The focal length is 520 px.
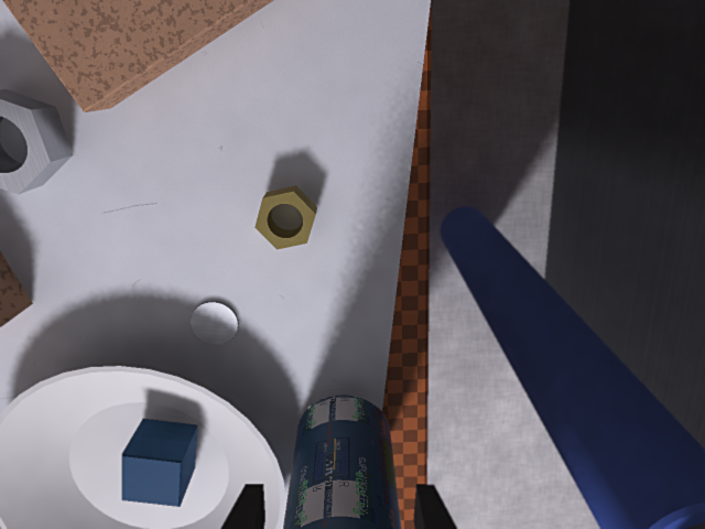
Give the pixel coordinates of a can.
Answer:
(343, 468)

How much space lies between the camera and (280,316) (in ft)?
0.91

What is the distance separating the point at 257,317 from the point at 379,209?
0.284 ft

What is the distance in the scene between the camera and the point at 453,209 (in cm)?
95.5

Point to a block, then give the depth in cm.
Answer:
(159,462), 26.6 cm

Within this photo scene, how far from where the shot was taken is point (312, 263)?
26.6 cm

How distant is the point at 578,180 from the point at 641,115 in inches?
7.64

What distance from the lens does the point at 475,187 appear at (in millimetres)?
941

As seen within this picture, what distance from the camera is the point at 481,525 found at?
3.992ft

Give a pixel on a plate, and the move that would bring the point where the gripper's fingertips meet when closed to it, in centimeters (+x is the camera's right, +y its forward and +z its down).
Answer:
(89, 436), offset (-14.7, 17.4, 4.2)

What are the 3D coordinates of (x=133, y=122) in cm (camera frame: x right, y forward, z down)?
(-10.1, 24.2, -6.5)

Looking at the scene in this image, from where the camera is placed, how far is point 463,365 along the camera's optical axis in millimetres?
1068

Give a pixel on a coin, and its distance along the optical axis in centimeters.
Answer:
(214, 322), 27.5 centimeters

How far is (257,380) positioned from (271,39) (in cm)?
17.5

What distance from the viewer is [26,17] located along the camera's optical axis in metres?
0.20

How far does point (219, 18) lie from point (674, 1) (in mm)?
578

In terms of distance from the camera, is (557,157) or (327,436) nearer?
(327,436)

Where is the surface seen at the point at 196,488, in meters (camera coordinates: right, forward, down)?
(-0.093, 0.311, 0.133)

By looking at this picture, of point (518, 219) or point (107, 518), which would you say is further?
point (518, 219)

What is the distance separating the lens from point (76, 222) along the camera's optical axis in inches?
10.16

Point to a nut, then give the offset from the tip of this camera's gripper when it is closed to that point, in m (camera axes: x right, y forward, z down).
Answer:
(281, 234), offset (-0.031, 0.129, -0.070)

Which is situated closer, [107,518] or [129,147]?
[129,147]
